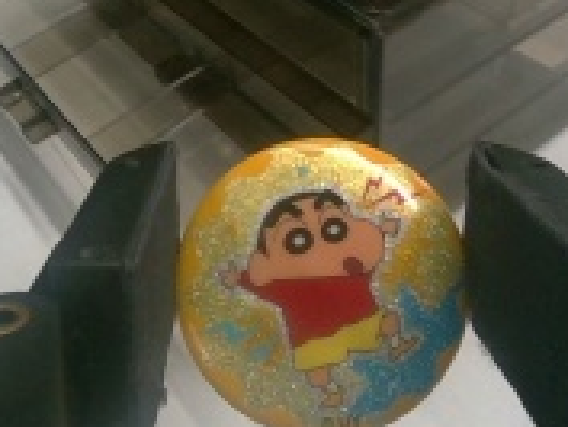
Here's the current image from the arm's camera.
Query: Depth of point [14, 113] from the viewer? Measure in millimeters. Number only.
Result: 255
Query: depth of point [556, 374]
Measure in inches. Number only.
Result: 3.0
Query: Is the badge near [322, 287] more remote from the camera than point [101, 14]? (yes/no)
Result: No
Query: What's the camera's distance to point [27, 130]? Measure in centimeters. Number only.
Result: 24.6
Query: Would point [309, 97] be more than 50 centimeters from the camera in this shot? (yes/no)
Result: No
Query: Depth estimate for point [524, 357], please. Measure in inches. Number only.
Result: 3.3
